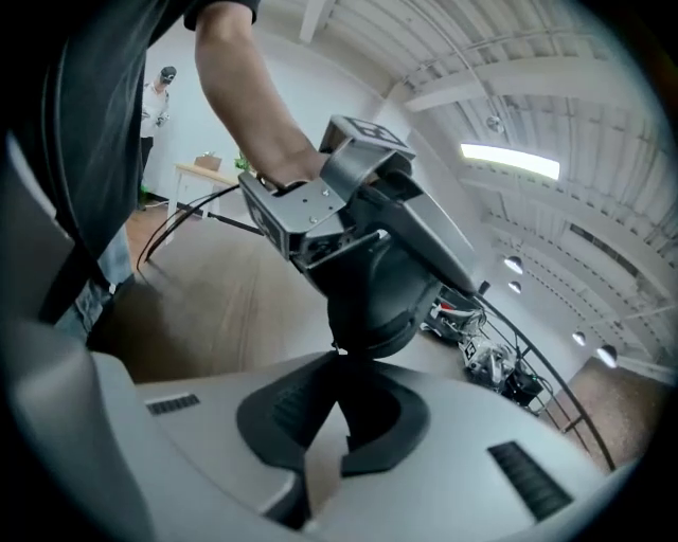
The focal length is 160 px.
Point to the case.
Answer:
[376, 296]

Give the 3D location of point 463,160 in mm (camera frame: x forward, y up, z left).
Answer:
(2234, 2094, -2414)

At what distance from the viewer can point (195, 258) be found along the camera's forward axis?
25.2 centimetres

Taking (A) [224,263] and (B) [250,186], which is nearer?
(B) [250,186]

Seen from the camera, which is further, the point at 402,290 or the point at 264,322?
the point at 264,322

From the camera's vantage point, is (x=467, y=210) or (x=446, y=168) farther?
(x=467, y=210)

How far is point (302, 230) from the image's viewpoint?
11.0 cm

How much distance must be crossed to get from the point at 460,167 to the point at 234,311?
395.7cm

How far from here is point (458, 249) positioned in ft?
0.34

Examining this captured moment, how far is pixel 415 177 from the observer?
233.8cm

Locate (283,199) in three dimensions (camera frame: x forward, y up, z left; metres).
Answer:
(0.110, 0.052, 0.041)

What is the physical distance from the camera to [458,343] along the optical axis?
0.48 m

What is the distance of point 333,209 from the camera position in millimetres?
116

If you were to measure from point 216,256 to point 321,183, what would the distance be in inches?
12.00

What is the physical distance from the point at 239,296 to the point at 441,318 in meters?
0.56

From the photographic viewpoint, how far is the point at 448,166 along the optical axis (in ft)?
7.69

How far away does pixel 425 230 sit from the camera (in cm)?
10.3

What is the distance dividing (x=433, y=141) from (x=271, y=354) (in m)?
3.39
